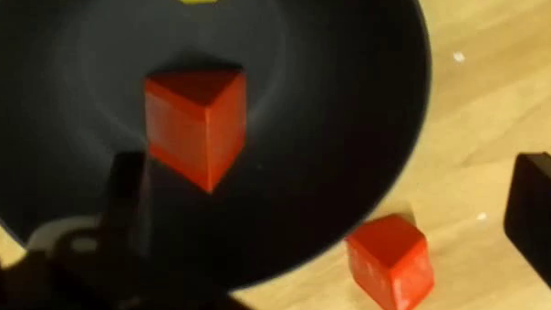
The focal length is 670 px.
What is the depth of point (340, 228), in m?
0.287
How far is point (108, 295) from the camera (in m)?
0.098
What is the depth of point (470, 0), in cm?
31.2
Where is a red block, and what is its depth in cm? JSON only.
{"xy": [194, 100], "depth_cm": 27.2}
